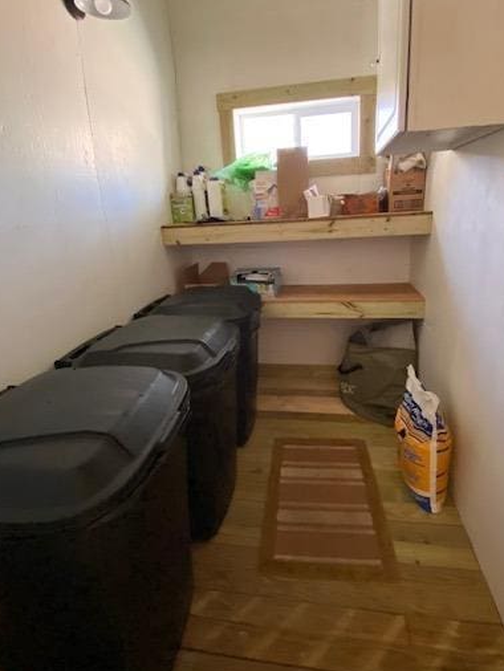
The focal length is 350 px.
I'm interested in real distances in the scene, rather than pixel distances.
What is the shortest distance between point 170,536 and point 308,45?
2616mm

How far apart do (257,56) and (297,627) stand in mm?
2848

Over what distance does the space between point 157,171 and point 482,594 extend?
241 centimetres

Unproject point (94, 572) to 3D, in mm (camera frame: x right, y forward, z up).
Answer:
(-283, 687, -424)

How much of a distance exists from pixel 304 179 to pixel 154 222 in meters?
0.94

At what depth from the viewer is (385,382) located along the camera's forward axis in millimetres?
1999

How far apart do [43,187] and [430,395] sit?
1.65 metres

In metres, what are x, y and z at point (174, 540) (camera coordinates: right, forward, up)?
(-0.20, 0.97, -0.53)

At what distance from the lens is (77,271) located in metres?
1.42

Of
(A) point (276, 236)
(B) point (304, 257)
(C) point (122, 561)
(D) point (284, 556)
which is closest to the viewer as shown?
(C) point (122, 561)

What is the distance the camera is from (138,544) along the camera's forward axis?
2.54 ft

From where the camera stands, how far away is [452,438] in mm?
1449

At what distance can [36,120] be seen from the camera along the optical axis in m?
1.19

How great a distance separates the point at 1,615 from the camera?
78 cm

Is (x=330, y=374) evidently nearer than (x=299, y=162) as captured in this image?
No

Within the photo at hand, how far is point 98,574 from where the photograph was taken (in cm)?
69

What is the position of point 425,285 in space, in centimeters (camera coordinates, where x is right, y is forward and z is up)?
(97, 190, 29)

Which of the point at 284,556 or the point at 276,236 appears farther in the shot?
the point at 276,236

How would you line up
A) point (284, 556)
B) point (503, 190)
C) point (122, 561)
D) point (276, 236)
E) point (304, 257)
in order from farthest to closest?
point (304, 257) > point (276, 236) > point (284, 556) > point (503, 190) > point (122, 561)

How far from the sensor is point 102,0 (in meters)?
1.24

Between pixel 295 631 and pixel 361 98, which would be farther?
pixel 361 98

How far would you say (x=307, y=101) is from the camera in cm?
212

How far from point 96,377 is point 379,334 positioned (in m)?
1.79
